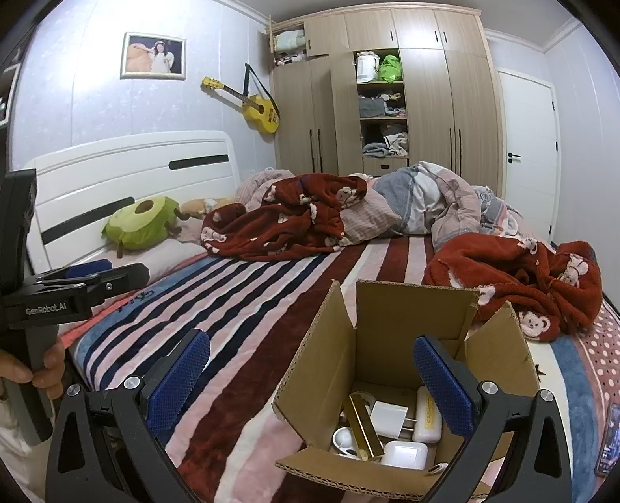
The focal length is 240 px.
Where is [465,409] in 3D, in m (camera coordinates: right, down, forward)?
(0.053, 0.052, 0.056)

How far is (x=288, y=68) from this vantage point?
1924 millimetres

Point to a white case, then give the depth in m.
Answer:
[402,454], 0.181 m

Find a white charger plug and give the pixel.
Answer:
(388, 419)

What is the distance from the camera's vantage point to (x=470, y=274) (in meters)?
0.403

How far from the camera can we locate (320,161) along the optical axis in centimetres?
220.5

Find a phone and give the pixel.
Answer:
(609, 441)

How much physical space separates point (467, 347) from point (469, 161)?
2029 mm

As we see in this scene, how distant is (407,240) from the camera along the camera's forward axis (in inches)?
34.28

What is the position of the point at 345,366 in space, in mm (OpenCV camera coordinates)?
(41, 131, 254)

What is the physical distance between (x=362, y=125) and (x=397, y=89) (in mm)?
503

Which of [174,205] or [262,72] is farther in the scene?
[262,72]

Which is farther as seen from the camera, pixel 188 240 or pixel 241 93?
pixel 241 93

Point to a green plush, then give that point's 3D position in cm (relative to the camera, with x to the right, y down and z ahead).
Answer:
[140, 224], at (-62.7, -10.9, 73.9)

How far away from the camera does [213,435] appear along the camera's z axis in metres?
0.241

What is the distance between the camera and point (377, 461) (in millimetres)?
186

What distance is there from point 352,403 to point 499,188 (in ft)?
7.225

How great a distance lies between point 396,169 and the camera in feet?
6.435

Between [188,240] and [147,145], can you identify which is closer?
[188,240]

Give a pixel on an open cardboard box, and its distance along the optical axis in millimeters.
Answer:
[388,322], 253 millimeters

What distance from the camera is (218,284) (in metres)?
0.670

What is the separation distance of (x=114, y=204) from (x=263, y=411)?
1144mm
